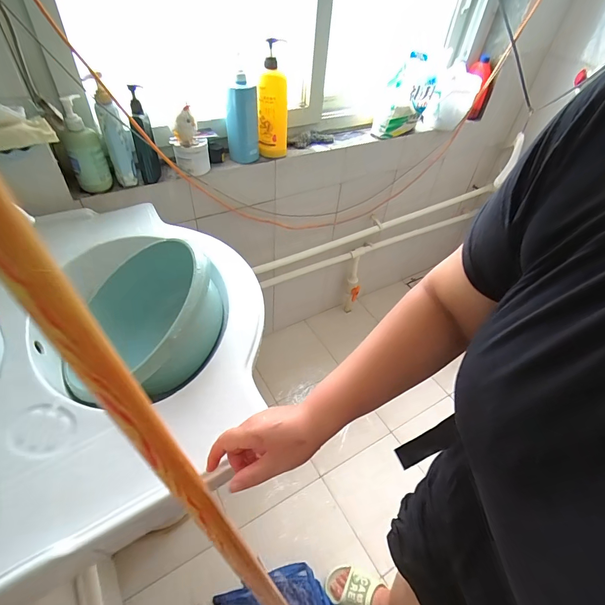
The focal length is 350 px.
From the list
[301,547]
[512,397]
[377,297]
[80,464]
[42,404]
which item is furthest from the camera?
[377,297]

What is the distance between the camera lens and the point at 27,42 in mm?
598

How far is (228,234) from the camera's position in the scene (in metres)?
1.06

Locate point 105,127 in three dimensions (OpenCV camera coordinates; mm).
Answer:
(-424, -376, 761)

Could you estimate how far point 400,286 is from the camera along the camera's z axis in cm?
187.8

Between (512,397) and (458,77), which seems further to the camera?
(458,77)

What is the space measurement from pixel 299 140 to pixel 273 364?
2.757 ft

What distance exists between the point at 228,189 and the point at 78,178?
0.35m

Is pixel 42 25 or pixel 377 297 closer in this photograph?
pixel 42 25

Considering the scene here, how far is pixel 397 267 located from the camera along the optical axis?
183.2 centimetres

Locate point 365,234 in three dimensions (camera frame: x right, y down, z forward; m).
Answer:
(0.241, -0.264, 1.365)

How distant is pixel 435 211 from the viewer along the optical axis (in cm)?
154.4

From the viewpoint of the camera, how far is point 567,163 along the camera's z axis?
22.1 centimetres

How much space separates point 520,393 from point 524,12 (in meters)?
1.48

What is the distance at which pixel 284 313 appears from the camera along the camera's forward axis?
1538mm

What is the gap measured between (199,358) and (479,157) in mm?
1488

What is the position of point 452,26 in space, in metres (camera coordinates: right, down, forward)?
(0.519, -0.953, 1.224)

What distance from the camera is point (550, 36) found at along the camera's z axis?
4.098 feet

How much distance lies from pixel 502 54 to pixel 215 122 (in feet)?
3.46

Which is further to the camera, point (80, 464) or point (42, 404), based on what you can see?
point (42, 404)

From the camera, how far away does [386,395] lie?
40.2cm

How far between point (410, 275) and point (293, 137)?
3.583 feet

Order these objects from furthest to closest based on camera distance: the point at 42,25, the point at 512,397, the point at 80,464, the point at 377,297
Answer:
the point at 377,297 > the point at 42,25 > the point at 80,464 > the point at 512,397
